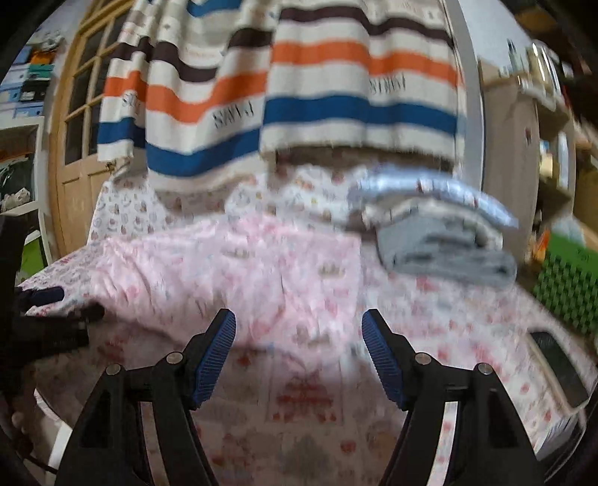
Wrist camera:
How far from the camera would you say the point at 364,107 is? Use m.
0.427
Find the depth of the point at 412,91. Use m.
0.375
Quick sanity check: the point at 438,339 more than 0.09 metres out from the camera? Yes or no?
yes
I need to know which is nearer the camera, the point at 427,277 or the point at 289,366.
point at 289,366
What distance is there between the point at 215,346 and the point at 438,339? Use m.
0.213
From where the camera stands, is the point at 215,346 or the point at 269,108 closer?
point at 215,346
Could you tell me how far apart the point at 427,277 and the point at 364,107 really are? Use m.
0.382
How far from the point at 412,91 is the point at 289,366? Use m.
0.558
